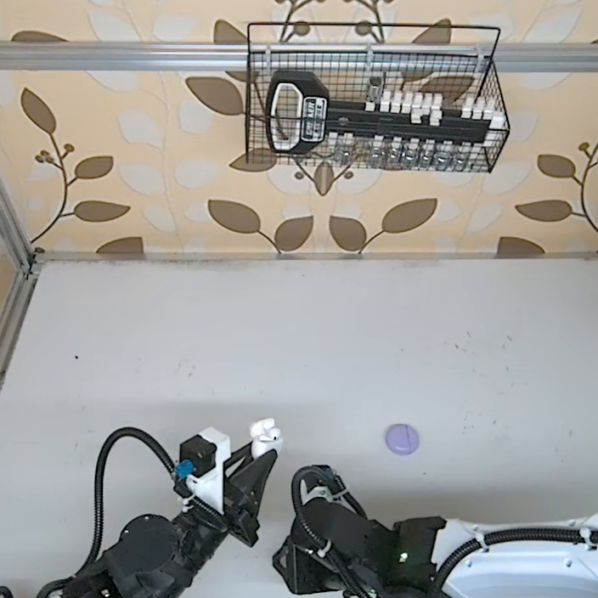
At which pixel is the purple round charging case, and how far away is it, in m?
(403, 439), 0.964 m
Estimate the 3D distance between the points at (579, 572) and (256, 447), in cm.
36.4
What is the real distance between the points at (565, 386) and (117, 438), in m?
0.749
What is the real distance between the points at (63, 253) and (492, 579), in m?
1.027
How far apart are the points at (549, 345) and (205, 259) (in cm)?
65.0
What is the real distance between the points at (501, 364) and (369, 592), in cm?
55.5
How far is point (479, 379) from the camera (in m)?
1.053
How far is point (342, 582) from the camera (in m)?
0.647
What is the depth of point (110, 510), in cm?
69.7
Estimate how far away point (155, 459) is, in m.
0.639
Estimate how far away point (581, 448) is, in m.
0.963
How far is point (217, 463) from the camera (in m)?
0.645
